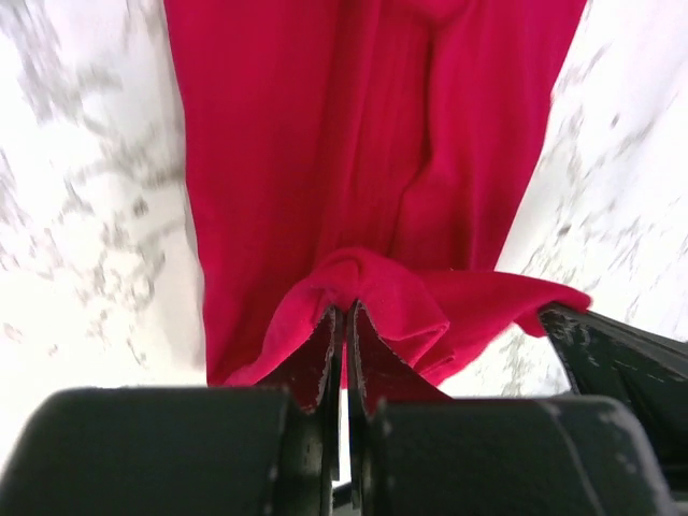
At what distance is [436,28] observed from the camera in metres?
0.20

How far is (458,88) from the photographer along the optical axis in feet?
0.70

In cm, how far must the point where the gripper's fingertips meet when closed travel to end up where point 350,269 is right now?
4.2

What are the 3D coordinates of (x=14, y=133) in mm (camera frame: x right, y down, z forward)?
(-123, -46, 152)

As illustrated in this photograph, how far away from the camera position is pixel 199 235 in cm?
19.7

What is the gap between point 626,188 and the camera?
1.096 feet

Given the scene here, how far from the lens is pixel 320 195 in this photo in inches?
8.22

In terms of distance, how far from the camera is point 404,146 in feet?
0.72

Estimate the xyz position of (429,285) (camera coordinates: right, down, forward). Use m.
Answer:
(0.042, 0.014, 0.225)

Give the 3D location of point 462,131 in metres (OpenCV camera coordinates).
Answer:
(0.060, -0.069, 0.224)

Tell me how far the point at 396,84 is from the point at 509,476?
0.655 feet

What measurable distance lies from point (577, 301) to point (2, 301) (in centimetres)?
27.1

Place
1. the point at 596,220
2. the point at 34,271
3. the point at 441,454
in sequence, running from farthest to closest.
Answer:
the point at 596,220 > the point at 34,271 > the point at 441,454

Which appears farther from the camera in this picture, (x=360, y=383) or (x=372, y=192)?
(x=372, y=192)

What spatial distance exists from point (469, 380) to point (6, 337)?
33.2cm

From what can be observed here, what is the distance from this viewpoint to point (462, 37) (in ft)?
0.66

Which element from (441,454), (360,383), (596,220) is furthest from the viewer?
(596,220)

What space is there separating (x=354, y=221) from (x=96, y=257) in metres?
0.12

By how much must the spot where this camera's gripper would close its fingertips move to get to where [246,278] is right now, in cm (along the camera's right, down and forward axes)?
(-5.1, -0.9, 6.6)

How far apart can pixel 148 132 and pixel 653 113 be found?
333 millimetres

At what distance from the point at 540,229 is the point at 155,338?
268 mm

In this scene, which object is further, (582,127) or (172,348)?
(582,127)

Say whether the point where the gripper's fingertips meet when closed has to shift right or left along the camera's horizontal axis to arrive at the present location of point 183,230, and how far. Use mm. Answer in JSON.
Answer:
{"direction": "left", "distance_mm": 77}

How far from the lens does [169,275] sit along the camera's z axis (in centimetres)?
20.6

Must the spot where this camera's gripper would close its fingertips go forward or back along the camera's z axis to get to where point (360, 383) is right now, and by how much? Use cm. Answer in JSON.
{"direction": "back", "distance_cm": 6.9}

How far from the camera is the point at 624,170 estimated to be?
12.64 inches

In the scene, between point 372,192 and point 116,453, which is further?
point 372,192
